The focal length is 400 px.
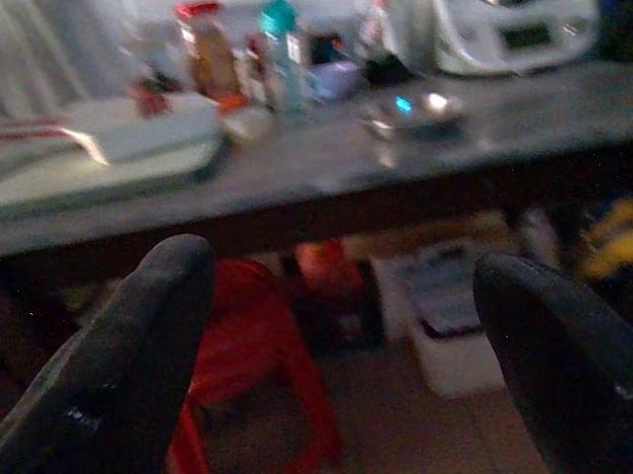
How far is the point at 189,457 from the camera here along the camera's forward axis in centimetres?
71.6

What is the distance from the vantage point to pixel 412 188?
1.537 ft

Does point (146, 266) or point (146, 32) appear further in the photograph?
point (146, 32)

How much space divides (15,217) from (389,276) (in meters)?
0.809

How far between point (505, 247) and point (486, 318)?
3.348ft

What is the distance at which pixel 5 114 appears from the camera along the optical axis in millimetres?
1005

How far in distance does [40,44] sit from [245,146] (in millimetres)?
690

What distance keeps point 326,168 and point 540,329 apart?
423 millimetres

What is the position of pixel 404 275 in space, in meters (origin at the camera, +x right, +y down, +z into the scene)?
(0.227, 0.102, 1.042)

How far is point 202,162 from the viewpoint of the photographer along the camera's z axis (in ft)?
1.732

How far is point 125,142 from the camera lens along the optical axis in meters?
0.603

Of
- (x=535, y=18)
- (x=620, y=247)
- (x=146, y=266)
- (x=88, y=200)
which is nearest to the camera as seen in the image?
(x=146, y=266)

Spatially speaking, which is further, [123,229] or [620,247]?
[620,247]

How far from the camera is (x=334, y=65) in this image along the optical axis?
0.953m

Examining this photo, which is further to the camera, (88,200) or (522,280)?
(88,200)

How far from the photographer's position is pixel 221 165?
57.4 cm

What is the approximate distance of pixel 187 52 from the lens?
3.090 feet

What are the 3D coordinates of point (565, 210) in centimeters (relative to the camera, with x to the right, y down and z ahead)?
(67.5, -6.9, 107.4)

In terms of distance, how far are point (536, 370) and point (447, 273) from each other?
96.3cm

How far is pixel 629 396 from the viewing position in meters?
0.056

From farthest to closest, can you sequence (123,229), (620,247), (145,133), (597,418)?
(620,247)
(145,133)
(123,229)
(597,418)

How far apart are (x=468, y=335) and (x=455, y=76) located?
59.7 centimetres

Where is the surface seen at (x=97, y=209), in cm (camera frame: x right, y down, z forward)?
(-27.7, -3.3, 50.0)
